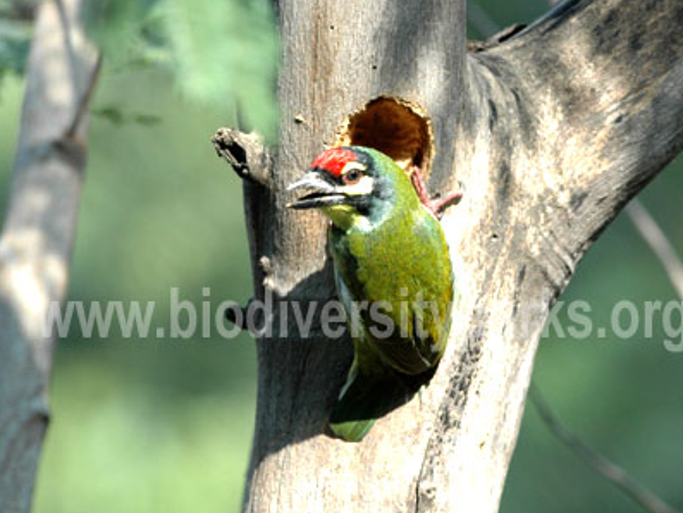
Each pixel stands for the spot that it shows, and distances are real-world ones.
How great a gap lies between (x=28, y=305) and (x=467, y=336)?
1.89 metres

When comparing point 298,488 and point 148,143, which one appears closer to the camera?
point 298,488

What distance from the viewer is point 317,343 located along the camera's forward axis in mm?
5029

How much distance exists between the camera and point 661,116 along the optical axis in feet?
17.4

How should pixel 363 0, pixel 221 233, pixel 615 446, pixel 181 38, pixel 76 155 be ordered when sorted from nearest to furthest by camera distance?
pixel 181 38 < pixel 363 0 < pixel 76 155 < pixel 615 446 < pixel 221 233

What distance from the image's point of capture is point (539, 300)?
5.24m

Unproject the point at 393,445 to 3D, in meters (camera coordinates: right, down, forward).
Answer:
(0.12, 0.44, 4.87)

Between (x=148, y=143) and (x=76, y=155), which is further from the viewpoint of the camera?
(x=148, y=143)

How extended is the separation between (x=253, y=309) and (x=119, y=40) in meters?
2.47

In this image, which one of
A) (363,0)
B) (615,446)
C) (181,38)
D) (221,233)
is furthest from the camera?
(221,233)

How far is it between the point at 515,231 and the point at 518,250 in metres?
0.05

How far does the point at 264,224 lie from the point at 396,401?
0.53 metres

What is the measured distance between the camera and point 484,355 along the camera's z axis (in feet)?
16.5

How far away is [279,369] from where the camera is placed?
16.6 ft

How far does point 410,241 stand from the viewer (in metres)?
5.17

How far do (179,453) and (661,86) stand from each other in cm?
1601

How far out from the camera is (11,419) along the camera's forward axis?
20.4ft

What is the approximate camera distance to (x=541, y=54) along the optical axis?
5378 millimetres

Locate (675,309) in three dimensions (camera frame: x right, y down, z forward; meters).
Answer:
(2.66, 0.42, 16.64)

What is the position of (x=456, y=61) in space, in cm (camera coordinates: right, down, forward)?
(27, -46, 495)

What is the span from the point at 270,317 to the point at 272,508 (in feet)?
1.50

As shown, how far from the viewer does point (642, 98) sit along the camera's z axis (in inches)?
208

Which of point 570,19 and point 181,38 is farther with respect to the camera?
point 570,19
